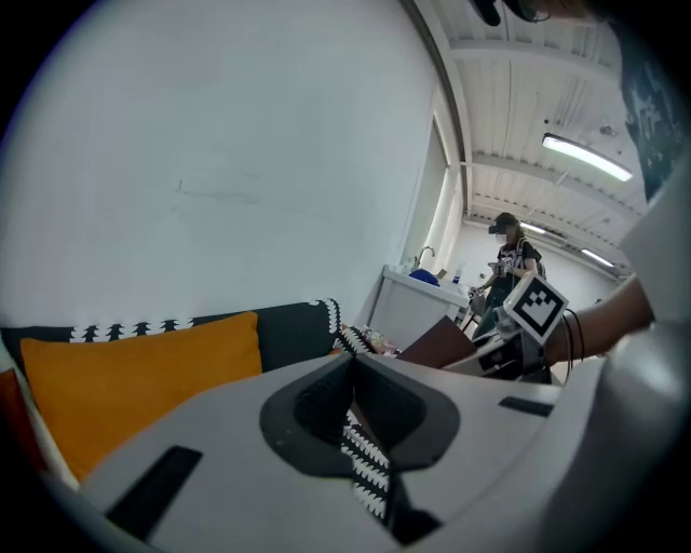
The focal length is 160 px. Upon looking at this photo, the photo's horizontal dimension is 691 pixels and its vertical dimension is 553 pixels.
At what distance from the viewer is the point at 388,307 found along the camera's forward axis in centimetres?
98.3

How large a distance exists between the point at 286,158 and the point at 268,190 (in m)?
0.102

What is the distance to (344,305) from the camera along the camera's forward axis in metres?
0.783

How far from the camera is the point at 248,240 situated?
1.188ft

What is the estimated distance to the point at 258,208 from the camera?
0.355 m

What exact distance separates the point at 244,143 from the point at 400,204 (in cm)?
83.4

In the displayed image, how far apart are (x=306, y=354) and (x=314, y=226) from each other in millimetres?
415

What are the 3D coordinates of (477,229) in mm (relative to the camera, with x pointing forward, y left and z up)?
(3831, -3713, 1323)

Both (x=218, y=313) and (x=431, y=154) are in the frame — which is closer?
(x=218, y=313)

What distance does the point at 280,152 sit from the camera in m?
0.338

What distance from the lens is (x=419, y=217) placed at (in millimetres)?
1730

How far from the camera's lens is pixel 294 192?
411mm

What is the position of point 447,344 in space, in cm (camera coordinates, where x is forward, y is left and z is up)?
(20.5, -14.5, -9.9)

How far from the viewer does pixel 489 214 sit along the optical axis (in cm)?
360.8

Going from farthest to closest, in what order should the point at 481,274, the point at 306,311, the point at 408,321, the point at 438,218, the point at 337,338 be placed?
1. the point at 481,274
2. the point at 438,218
3. the point at 408,321
4. the point at 337,338
5. the point at 306,311

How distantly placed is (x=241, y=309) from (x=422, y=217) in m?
2.056

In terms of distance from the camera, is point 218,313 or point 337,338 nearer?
point 218,313
